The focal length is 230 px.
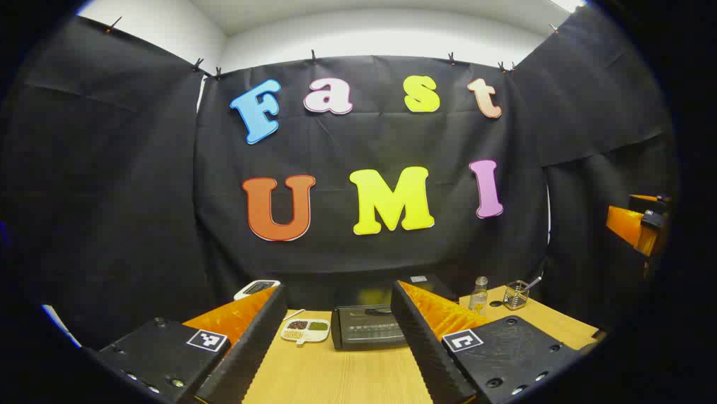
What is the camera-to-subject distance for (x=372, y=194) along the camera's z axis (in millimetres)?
859

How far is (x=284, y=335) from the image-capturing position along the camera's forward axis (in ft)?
1.77

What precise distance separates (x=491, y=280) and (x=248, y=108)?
1.38 m

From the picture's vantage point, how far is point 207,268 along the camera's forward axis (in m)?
0.75

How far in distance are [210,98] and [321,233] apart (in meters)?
0.88

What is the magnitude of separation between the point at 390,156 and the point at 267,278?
743 mm

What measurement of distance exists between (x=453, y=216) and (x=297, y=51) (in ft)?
3.95

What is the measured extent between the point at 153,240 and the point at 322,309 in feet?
2.31

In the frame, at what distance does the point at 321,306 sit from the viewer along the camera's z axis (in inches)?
31.68

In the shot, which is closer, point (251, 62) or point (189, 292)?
point (189, 292)

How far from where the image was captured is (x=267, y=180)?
82.7cm

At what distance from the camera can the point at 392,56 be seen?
91.4cm

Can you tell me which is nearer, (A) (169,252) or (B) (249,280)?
(A) (169,252)

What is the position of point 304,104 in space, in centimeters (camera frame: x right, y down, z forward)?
(-22.9, -47.7, 87.1)

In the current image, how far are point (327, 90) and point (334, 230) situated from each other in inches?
27.17

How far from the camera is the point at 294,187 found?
83.7 cm

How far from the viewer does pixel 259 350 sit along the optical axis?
0.256 ft

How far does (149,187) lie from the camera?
0.51 m

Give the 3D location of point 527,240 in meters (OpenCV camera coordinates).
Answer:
(0.768, 0.207, 0.796)

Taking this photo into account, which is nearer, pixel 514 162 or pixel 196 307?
pixel 196 307

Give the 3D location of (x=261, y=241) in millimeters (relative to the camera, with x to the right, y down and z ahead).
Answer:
(-375, 180, 810)
